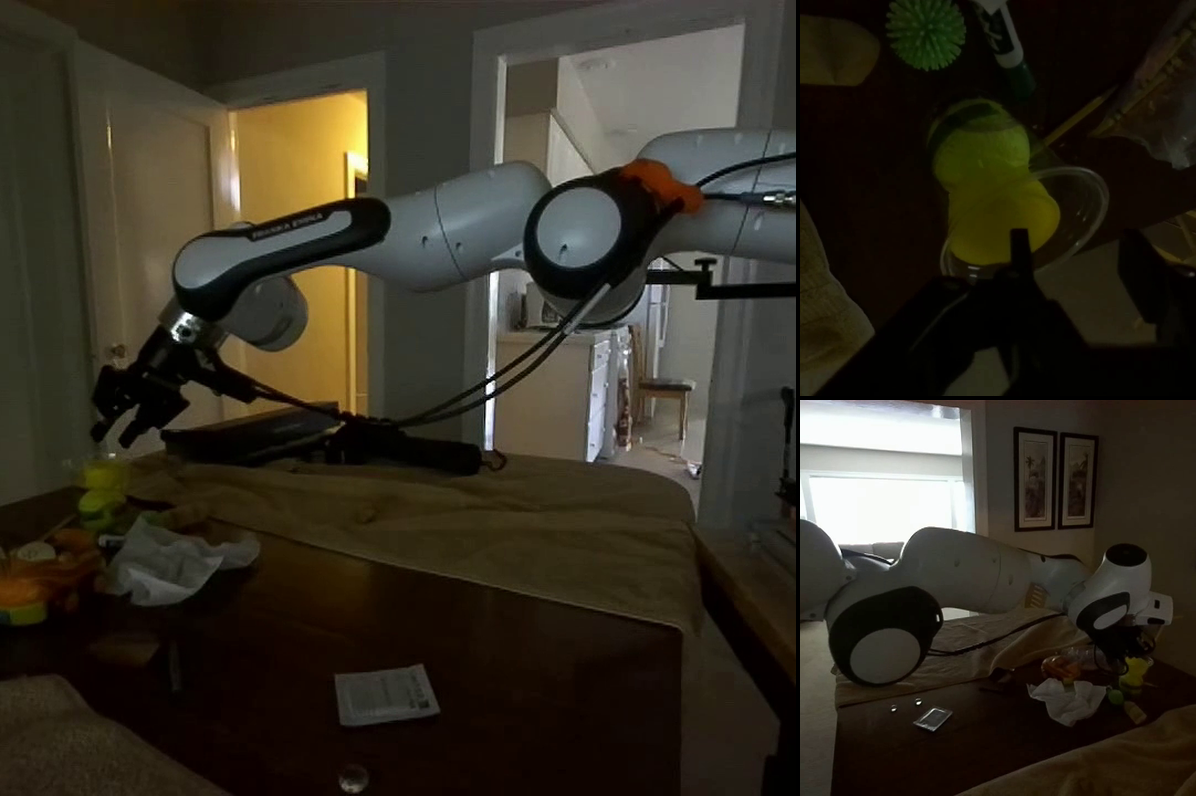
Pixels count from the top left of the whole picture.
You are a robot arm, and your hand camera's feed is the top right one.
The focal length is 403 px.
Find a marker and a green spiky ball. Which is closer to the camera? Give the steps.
Marker: at (1005, 41), depth: about 22.2 cm
Green spiky ball: at (926, 34), depth: about 19.6 cm
Depths: 19.6 < 22.2
Closer to the camera: green spiky ball
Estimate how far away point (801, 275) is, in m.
0.308
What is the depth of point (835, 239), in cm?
30.5
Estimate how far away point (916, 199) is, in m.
0.310
